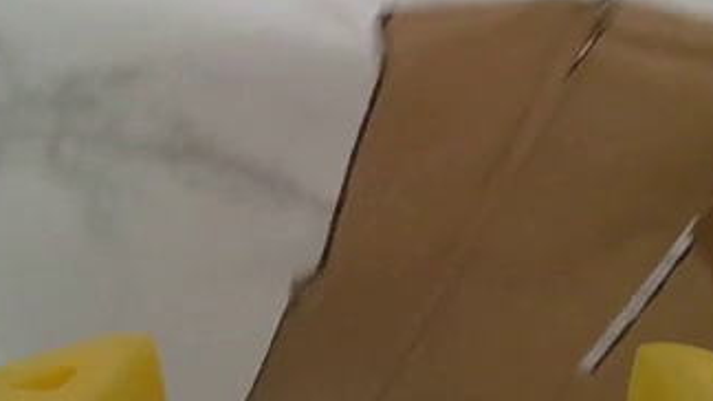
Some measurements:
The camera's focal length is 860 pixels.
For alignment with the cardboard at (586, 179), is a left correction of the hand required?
no
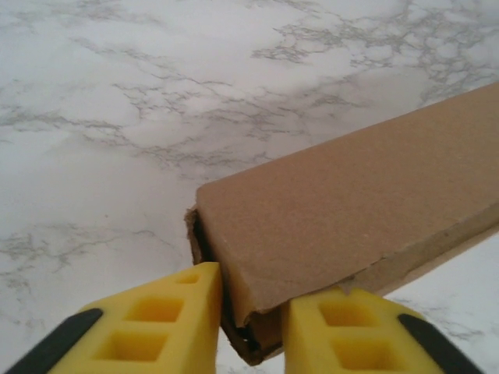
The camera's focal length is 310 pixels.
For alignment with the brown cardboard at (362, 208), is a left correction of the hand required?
no
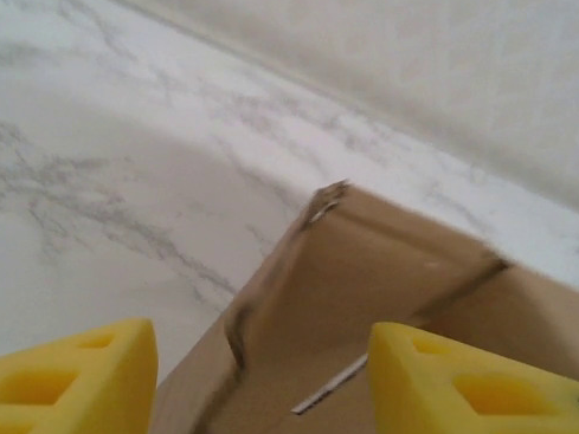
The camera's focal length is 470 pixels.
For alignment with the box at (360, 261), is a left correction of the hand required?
no
